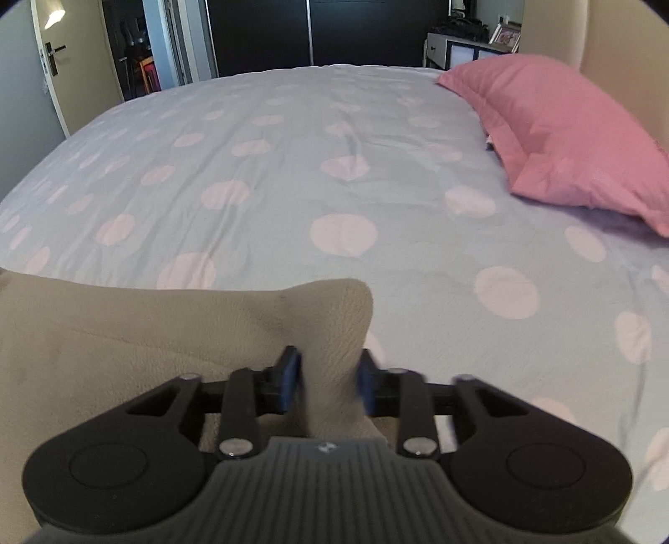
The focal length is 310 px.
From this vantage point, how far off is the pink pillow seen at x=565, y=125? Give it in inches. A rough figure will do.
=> 14 in.
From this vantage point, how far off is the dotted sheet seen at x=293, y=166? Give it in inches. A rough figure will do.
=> 17 in.
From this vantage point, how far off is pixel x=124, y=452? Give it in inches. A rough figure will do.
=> 2 in.
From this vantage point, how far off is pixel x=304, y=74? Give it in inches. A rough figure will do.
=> 35 in.
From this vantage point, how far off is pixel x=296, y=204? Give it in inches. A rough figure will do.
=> 14 in.
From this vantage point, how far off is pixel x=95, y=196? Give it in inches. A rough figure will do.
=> 17 in.
